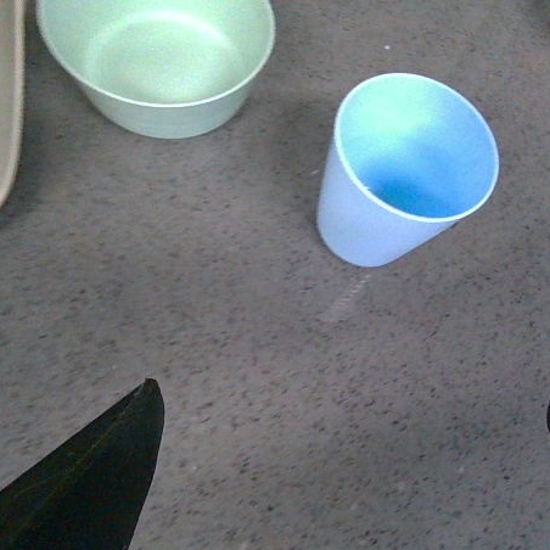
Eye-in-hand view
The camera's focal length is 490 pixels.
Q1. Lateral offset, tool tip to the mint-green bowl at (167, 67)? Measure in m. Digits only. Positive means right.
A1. -0.094

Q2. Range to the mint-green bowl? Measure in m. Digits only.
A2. 0.293

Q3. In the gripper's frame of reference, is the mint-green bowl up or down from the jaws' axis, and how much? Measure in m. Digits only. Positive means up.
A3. 0.045

